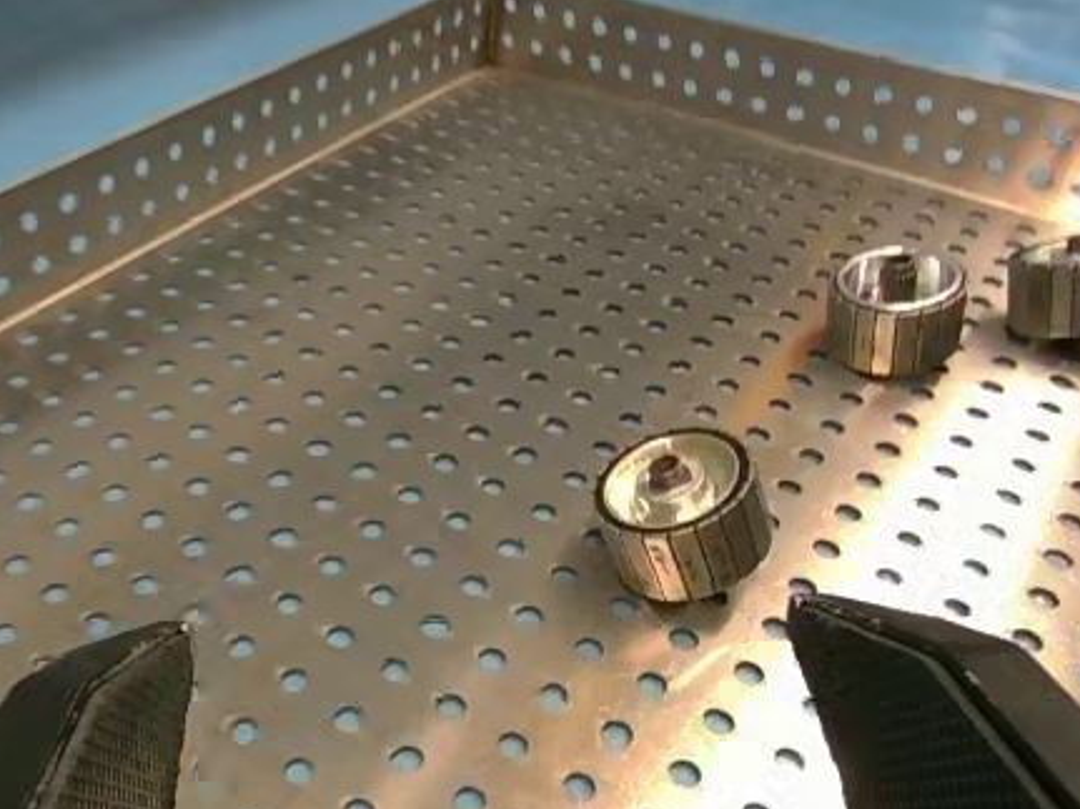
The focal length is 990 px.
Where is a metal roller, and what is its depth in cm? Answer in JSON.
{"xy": [680, 499], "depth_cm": 23.2}
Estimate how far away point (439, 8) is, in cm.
43.3
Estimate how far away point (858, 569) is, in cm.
23.7
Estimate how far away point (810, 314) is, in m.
0.317
